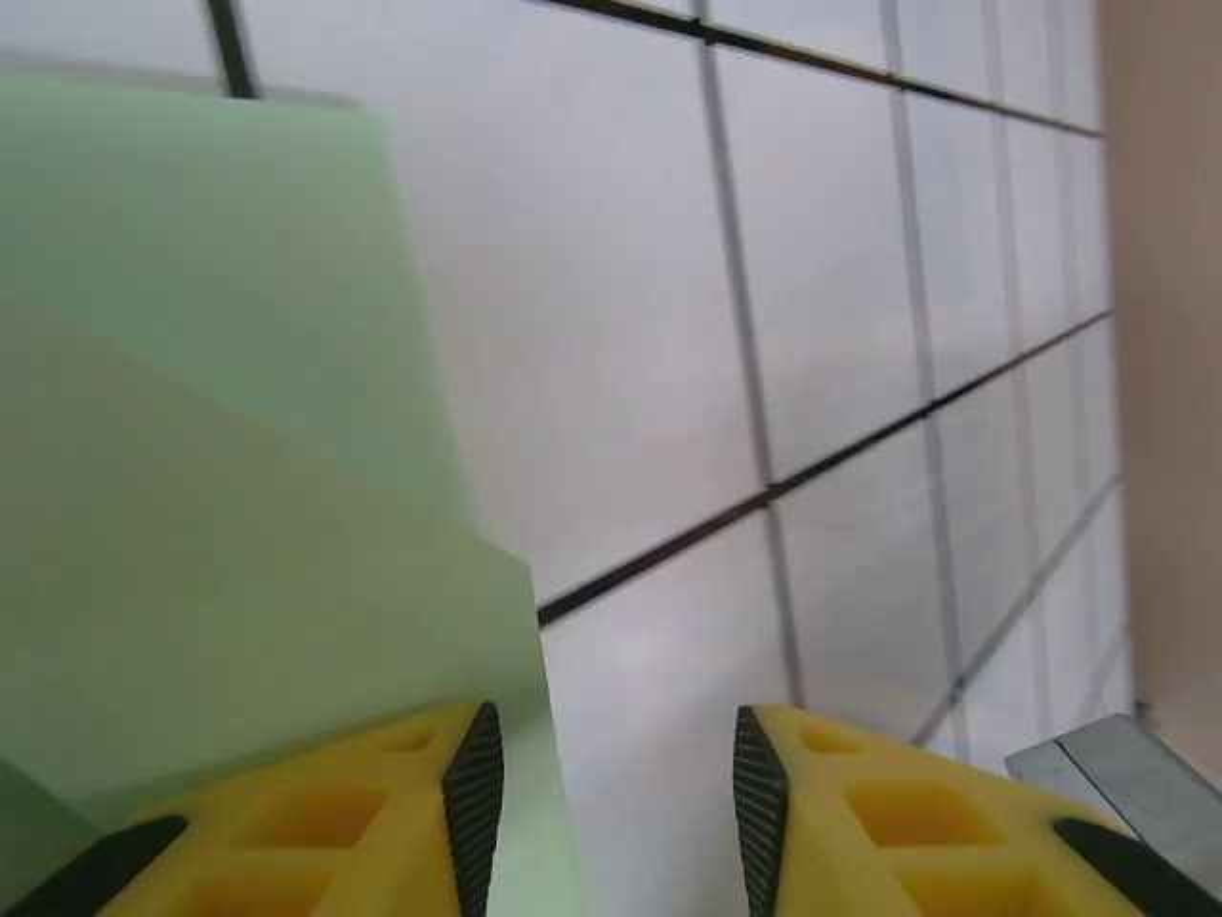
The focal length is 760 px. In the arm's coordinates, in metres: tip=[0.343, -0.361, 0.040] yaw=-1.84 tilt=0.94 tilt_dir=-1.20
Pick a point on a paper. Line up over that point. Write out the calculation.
Paper: pixel (191, 478)
Going straight down, the gripper lands at: (498, 703)
Error right in the image ≈ -0.042 m
Error up in the image ≈ 0.032 m
Image right, in the arm's axes = (cos(yaw), sin(yaw)) = (cos(-1.84), sin(-1.84)) = (-0.266, -0.964)
Image up, in the arm's axes = (-sin(yaw), cos(yaw)) = (0.964, -0.266)
Move = error right × image right + error up × image up = -0.042 × (-0.266, -0.964) + 0.032 × (0.964, -0.266) = (0.042, 0.032) m
New position = tip + move = (0.343, -0.361) + (0.042, 0.032) = (0.385, -0.329) m
Distance to move = √(0.042² + 0.032²) = 0.053 m
Lined up to begin with (within 0.02 m)? 0.053 ≥ 0.02, so no
